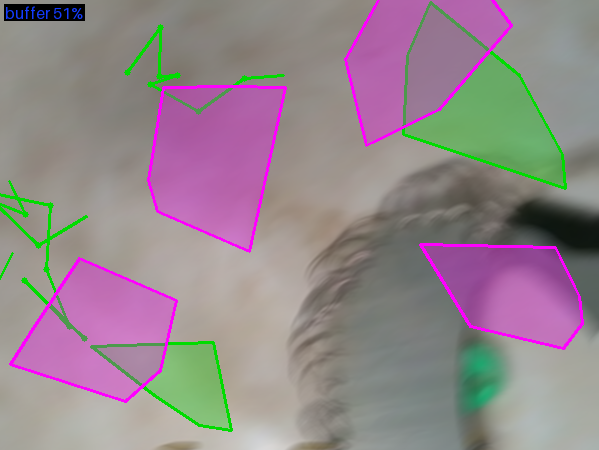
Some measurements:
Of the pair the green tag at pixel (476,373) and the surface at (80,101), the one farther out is the surface at (80,101).
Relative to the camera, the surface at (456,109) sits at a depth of 0.242m.
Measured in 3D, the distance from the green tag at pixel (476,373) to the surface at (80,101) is 0.269m.
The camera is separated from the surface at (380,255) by 0.250m.
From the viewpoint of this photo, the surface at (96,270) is 0.337m away.
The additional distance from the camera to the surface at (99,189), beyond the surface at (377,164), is 0.089m.
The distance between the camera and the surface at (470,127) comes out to 0.238m.
